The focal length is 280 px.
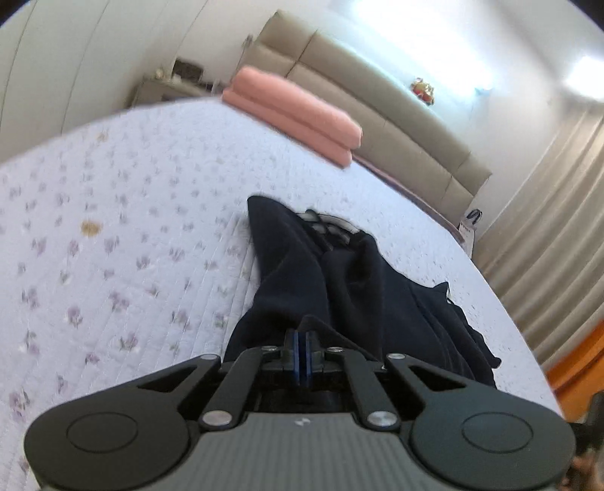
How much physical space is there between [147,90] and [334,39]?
45.85 inches

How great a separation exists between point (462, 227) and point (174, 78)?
95.14 inches

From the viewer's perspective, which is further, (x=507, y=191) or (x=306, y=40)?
(x=507, y=191)

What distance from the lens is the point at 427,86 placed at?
155.0 cm

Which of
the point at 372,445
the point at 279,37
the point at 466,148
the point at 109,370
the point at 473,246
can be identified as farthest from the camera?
the point at 473,246

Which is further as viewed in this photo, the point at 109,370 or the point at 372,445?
the point at 109,370

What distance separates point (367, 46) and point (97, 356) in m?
2.11

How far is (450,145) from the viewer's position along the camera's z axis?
169.3cm

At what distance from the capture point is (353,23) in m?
1.35

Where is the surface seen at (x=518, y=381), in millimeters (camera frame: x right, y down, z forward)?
(504, 265, 475)

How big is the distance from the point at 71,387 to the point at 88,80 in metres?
1.34

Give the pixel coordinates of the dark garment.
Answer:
(339,287)

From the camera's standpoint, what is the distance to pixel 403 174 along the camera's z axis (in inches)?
69.84

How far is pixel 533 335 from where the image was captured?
1.33m

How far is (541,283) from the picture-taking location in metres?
1.41

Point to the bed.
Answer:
[113, 227]

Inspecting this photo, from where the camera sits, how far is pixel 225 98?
985 mm

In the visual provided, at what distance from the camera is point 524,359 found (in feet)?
2.13

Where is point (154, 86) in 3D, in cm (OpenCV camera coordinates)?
(-84.1, -104.6, 125.6)
